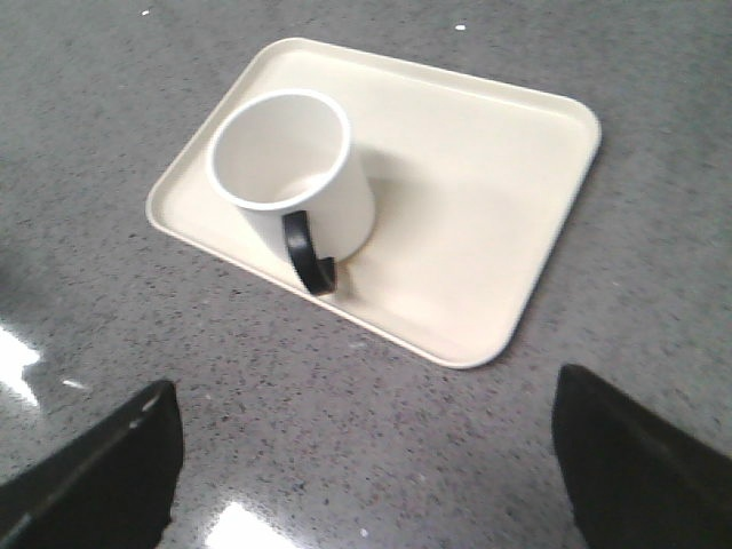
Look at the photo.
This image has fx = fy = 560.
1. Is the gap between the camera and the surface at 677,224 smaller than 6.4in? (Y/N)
N
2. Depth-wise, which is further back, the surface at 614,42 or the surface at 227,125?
the surface at 614,42
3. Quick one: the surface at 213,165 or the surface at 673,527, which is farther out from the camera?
the surface at 213,165
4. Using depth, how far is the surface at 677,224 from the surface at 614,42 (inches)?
6.8in
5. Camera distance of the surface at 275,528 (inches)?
12.9in
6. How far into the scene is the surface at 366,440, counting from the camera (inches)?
13.3in
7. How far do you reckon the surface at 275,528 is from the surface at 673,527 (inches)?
11.6in
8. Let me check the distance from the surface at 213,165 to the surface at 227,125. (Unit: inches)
1.3in
